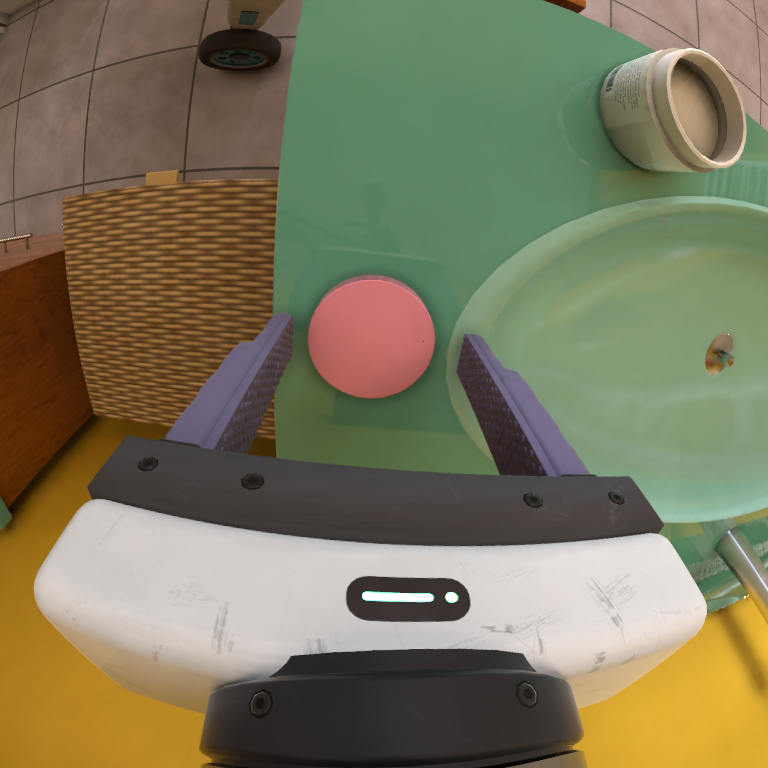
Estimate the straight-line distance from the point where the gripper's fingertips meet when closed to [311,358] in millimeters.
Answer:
40

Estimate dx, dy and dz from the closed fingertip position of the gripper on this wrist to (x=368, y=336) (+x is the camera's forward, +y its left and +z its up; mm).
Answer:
(3, 5, 4)

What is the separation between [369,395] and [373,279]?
70mm

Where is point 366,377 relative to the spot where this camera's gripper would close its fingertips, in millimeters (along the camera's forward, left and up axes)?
(15, 7, -18)

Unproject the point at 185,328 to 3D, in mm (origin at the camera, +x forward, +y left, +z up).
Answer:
(474, 274, 77)

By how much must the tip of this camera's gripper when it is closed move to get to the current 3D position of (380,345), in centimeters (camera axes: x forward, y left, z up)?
(0.6, -0.2, -0.1)

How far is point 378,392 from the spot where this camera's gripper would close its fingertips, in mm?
34

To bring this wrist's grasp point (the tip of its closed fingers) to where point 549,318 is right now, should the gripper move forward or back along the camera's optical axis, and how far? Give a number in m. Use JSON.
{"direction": "forward", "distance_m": 0.093}

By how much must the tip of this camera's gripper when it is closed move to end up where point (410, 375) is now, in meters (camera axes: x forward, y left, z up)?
(0.015, -0.019, -0.017)

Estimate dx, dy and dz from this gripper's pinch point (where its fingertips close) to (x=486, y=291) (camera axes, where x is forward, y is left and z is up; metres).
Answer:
(0.005, -0.063, 0.032)

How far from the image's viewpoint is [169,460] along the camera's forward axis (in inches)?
2.80

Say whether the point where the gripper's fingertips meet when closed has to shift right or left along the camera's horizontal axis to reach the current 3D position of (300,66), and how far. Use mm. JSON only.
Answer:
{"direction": "left", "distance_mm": 41}

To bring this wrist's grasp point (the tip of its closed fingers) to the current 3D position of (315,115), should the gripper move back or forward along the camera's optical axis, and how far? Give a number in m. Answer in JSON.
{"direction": "back", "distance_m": 0.042}

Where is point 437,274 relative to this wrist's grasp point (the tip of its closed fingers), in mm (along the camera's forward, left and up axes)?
(2, -34, 40)

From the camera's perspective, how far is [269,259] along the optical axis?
438mm

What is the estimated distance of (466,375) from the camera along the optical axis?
0.193 metres

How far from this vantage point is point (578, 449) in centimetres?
34.0

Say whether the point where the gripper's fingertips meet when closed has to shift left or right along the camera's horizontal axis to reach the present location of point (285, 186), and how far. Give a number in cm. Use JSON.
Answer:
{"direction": "left", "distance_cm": 5.0}

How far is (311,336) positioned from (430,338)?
6.7cm

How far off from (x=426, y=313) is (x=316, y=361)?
2.68 inches
